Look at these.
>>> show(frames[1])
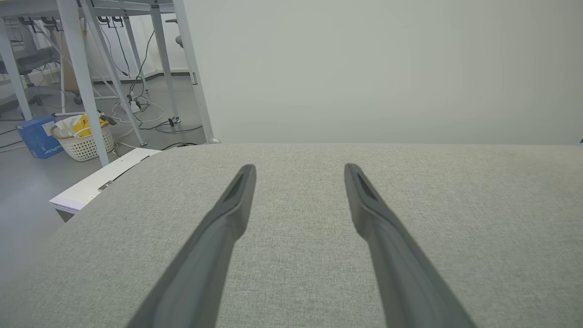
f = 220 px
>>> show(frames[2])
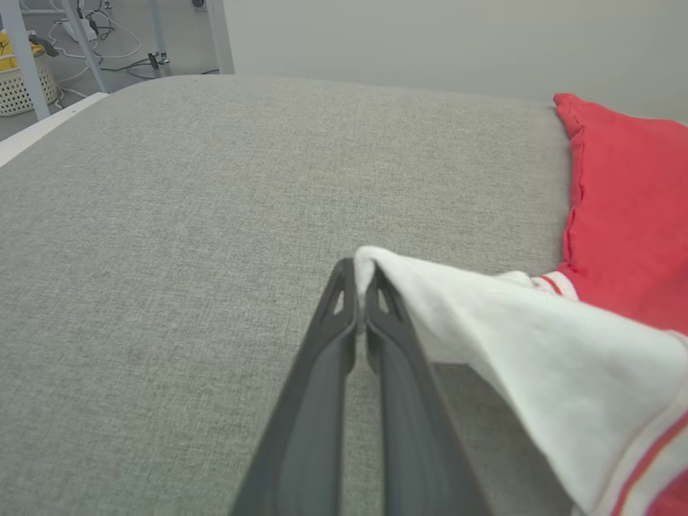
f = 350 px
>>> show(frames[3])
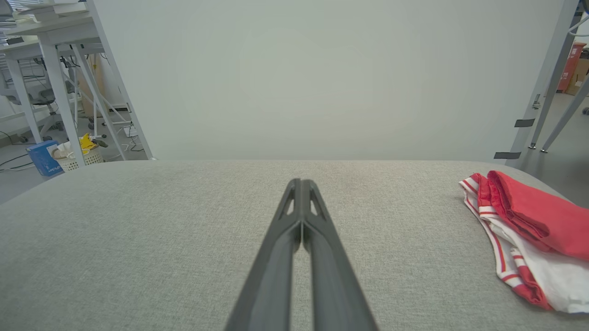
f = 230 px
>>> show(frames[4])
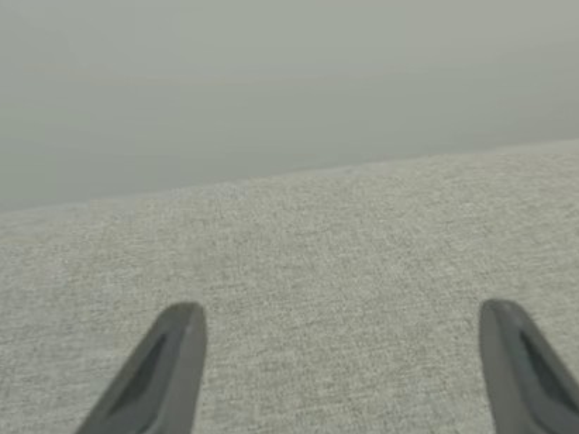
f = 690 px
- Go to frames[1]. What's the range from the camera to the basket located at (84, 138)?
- Approx. 111.4 cm.
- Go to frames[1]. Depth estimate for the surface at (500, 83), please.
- Approx. 55.6 cm.
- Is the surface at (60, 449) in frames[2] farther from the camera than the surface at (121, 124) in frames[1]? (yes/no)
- No.
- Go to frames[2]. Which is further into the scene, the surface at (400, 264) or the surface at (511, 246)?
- The surface at (511, 246).
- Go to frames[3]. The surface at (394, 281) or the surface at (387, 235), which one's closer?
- The surface at (394, 281).
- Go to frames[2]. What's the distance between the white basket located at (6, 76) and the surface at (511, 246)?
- Approx. 144.8 cm.
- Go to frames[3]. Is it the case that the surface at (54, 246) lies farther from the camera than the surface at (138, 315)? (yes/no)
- Yes.
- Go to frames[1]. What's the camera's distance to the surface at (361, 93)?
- Approx. 61.4 cm.
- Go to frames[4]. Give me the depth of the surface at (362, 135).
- Approx. 55.9 cm.
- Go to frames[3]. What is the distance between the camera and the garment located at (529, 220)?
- Approx. 22.4 cm.
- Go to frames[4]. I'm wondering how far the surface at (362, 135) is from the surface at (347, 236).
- Approx. 31.6 cm.
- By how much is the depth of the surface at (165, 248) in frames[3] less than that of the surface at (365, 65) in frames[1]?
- 29.2 cm.
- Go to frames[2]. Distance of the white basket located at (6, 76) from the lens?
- Approx. 97.6 cm.
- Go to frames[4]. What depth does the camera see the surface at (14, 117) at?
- Approx. 52.2 cm.
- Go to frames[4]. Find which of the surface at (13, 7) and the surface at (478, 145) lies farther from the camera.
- The surface at (478, 145).
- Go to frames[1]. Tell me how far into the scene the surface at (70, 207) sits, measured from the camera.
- Approx. 60.6 cm.
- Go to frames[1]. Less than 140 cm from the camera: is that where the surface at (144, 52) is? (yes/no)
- No.
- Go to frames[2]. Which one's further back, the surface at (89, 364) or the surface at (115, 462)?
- The surface at (89, 364).
